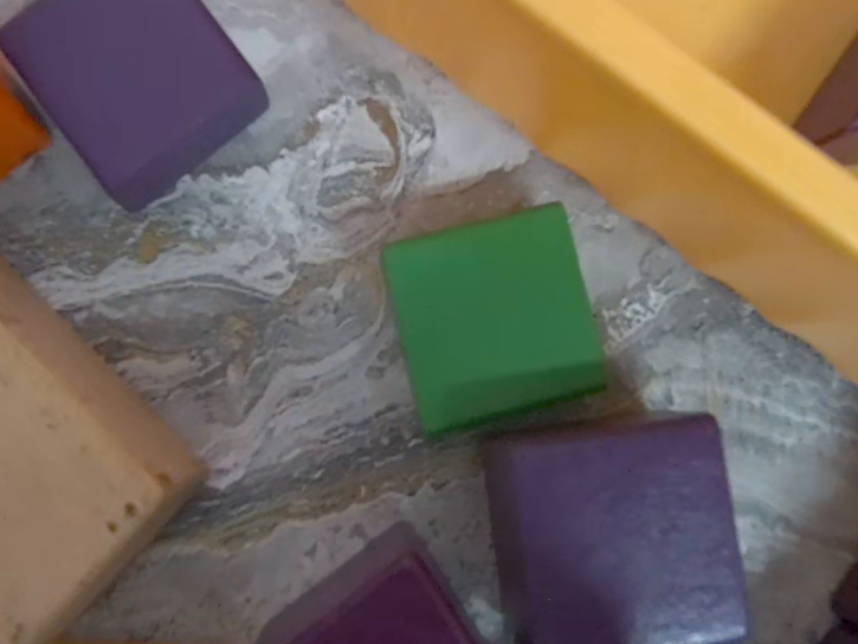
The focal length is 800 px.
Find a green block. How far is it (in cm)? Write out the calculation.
Location: (485, 284)
Opposite edges: (404, 342), (587, 295)
Size in pixels = √((587 - 404)² + (342 - 295)²) = 189 px
True size ≈ 3.0 cm
Depth = focal length × true size / size in pixels = 800 × 3.0 / 189 = 12.7 cm
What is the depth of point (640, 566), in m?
0.108
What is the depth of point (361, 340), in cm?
13.8
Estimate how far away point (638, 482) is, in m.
0.110
